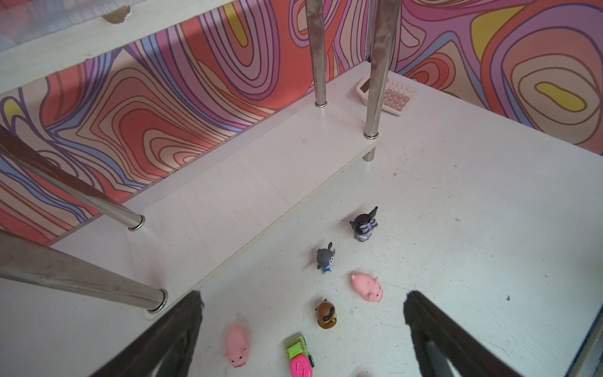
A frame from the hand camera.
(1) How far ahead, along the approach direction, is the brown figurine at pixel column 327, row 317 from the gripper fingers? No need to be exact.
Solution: The brown figurine at pixel column 327, row 317: 5 in.
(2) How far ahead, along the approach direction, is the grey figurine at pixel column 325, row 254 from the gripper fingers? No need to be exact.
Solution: The grey figurine at pixel column 325, row 254: 7 in.
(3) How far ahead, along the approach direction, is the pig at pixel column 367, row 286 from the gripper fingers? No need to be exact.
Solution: The pig at pixel column 367, row 286: 6 in.
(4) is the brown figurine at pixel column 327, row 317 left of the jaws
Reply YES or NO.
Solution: NO
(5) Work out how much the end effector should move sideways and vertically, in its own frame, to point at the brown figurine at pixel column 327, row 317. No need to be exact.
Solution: The sideways and vertical offset from the gripper's axis to the brown figurine at pixel column 327, row 317 is 1 in to the right and 7 in down.
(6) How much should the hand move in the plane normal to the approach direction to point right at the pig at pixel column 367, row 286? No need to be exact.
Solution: The alignment correction needed for the pig at pixel column 367, row 286 in the gripper's own frame is 4 in to the right and 7 in down.
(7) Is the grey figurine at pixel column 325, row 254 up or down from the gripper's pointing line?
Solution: In the gripper's own frame, pointing straight at the grey figurine at pixel column 325, row 254 requires the gripper to move down.
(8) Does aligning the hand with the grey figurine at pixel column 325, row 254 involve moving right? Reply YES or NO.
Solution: YES
